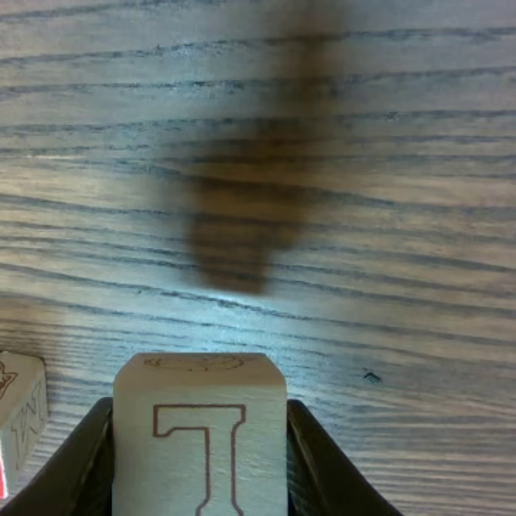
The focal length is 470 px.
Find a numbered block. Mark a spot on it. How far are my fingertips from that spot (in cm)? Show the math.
Where the fingertips would meet: at (198, 427), depth: about 9.5 cm
Numbered block: at (198, 402), depth: about 8.0 cm
Ahead = object depth - fingertip depth = 8.0 - 9.5 = -1.5 cm
Right of the fingertips: about 0.0 cm
Down from the fingertips: about -1.0 cm
Total distance = sqrt(ahead^2 + right^2 + down^2) = sqrt((-1.5)^2 + 0.0^2 + (-1.0)^2) = 1.8 cm
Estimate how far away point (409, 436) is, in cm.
14.4
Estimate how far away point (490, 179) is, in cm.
10.5
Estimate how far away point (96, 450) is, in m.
0.072
